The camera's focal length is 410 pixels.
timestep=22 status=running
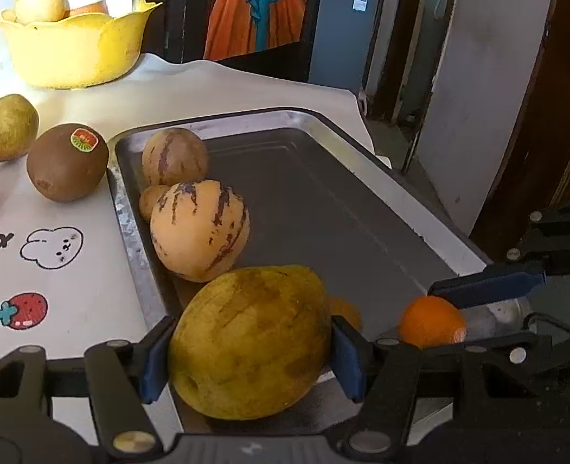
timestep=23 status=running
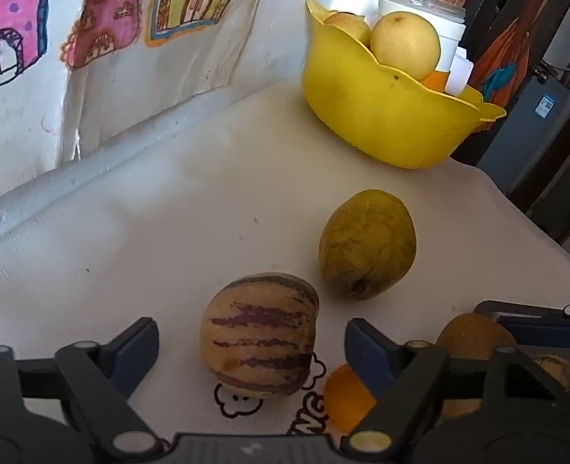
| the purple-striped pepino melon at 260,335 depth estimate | 13.5 cm |
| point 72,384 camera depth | 7.4 cm |
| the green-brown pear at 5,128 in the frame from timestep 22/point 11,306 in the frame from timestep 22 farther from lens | the green-brown pear at 5,128 in the frame from timestep 22 |
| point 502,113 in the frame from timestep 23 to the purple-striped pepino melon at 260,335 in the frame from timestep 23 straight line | 34.7 cm |
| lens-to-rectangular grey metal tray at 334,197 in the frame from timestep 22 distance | 29.5 cm |
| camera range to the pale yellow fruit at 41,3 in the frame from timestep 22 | 30.8 cm |
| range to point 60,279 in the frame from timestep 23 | 15.6 cm |
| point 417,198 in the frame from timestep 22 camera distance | 27.8 cm |
